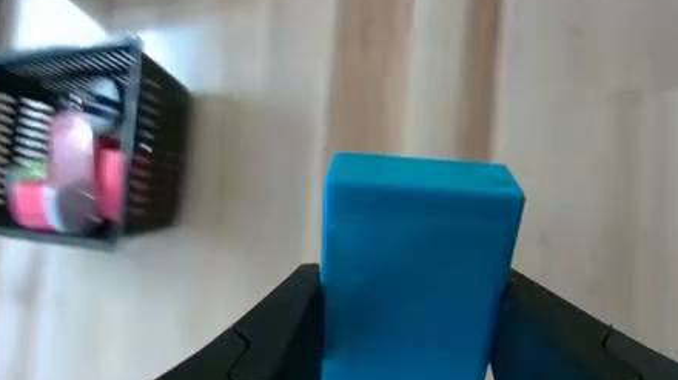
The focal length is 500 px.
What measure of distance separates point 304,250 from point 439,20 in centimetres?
13.5

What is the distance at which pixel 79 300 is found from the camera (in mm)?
344

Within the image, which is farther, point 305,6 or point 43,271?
point 43,271

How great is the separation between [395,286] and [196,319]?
23.2 centimetres

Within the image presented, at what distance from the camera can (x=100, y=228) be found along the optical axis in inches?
11.34

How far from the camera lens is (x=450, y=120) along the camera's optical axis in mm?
237

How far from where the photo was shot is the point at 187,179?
0.310 meters

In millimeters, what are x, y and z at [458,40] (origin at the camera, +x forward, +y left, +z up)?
(239, -57, 71)

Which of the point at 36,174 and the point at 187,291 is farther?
the point at 36,174

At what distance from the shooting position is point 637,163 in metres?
0.198

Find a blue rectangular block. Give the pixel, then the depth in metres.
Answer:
(421, 299), 0.091 metres

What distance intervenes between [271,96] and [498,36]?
12.6 centimetres

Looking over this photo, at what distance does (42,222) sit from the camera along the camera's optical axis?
28.3 cm

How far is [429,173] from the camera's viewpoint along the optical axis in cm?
9.0

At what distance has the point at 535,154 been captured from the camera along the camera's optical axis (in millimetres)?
217

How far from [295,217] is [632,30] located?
17.9 cm

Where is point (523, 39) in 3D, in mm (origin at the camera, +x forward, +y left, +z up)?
(225, -83, 68)

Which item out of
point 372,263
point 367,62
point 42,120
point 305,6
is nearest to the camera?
point 372,263
